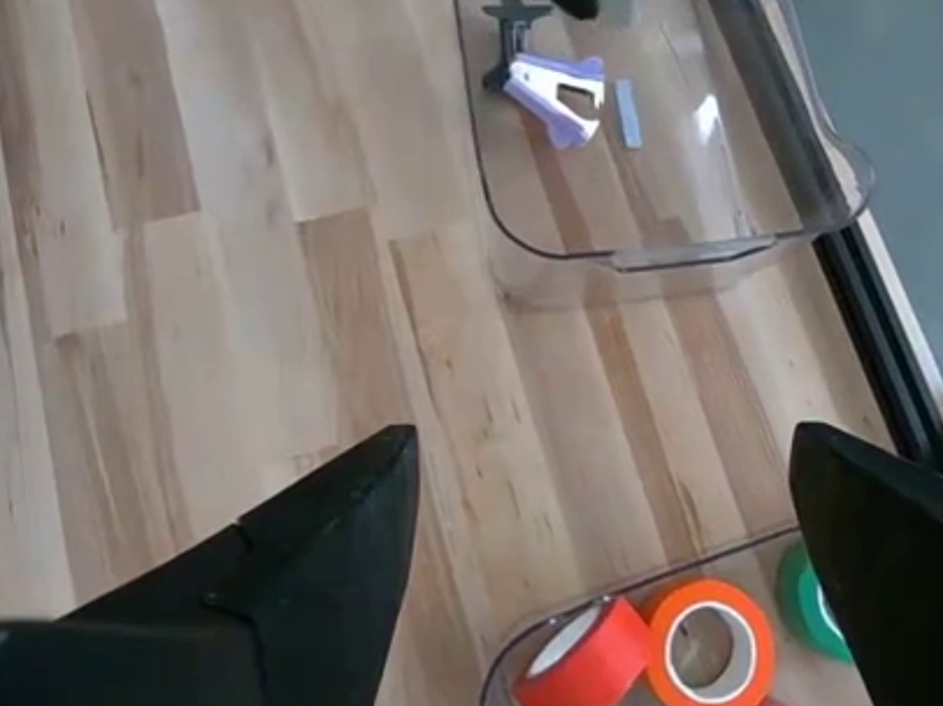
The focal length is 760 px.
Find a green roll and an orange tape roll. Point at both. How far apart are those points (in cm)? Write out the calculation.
Green roll: at (807, 616), depth ≈ 35.0 cm
Orange tape roll: at (586, 667), depth ≈ 30.0 cm
Offset across the image ≈ 10.6 cm
Depth offset = 35.0 - 30.0 = 5.0 cm
Straight-line distance = sqrt(offset across the image^2 + depth offset^2) = sqrt(10.6^2 + 5.0^2) = 11.7 cm
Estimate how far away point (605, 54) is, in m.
0.449
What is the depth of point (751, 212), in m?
0.433
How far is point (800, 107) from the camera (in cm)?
43.7
